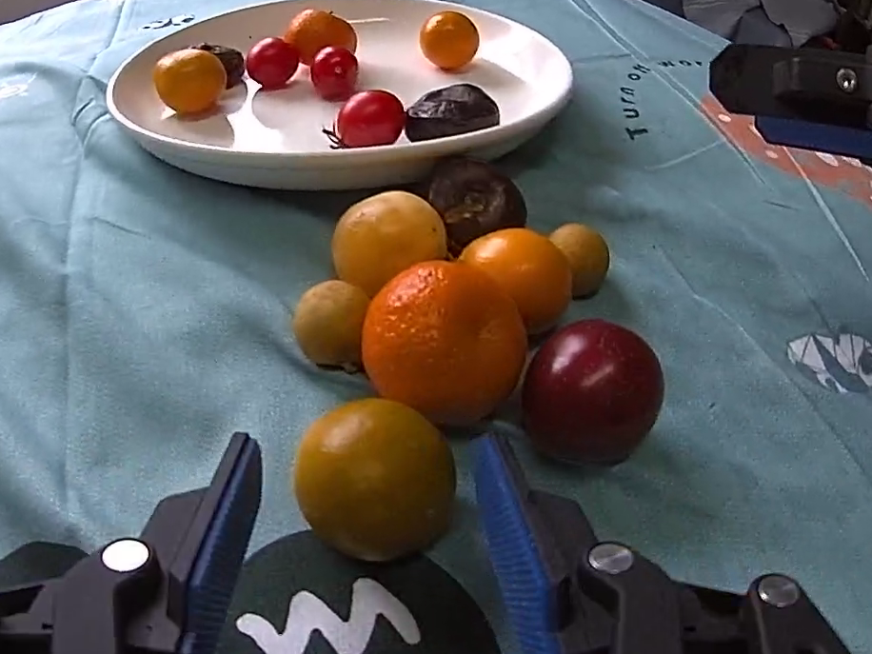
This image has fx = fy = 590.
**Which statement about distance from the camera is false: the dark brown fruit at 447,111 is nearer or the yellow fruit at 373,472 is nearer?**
The dark brown fruit is nearer

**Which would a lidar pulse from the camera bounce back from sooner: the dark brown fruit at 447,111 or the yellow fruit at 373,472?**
The yellow fruit

